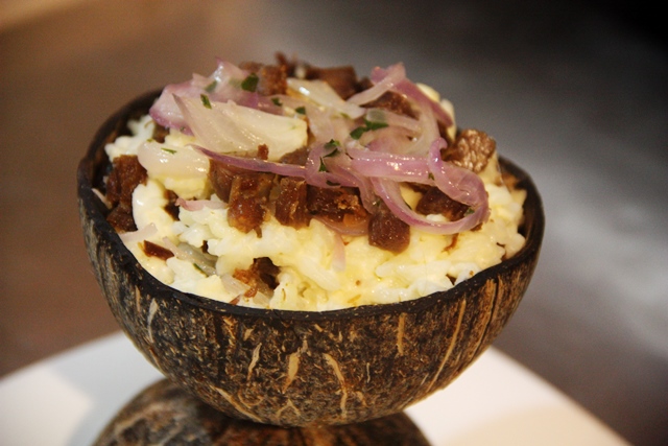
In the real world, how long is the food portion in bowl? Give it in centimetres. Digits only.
10.3

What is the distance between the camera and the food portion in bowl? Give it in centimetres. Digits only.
30.5

